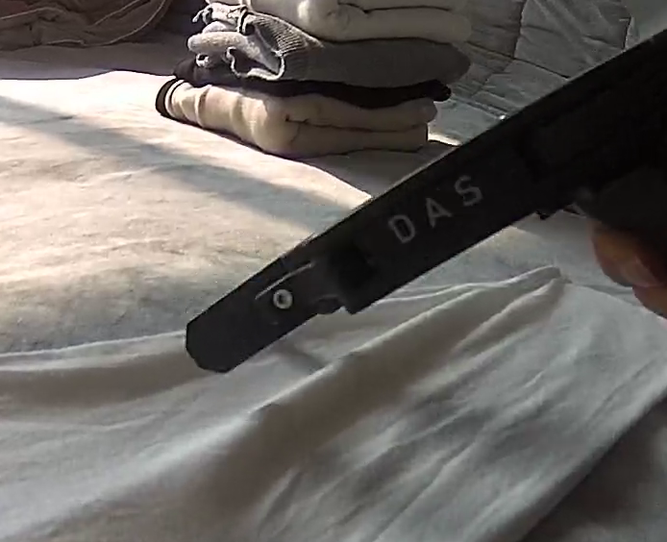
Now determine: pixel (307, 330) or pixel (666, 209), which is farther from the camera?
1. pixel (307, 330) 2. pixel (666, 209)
1. pixel (307, 330)
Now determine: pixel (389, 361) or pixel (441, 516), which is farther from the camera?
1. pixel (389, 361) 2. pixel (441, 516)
1. pixel (389, 361)
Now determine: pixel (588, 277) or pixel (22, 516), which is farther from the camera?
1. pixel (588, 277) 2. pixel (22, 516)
1. pixel (588, 277)
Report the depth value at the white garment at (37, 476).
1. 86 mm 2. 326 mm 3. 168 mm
3. 168 mm
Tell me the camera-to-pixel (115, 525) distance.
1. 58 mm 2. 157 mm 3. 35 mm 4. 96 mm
2. 157 mm
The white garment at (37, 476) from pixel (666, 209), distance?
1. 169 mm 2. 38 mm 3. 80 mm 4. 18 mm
1. 169 mm
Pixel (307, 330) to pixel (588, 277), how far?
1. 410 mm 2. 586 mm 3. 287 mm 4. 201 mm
4. 201 mm
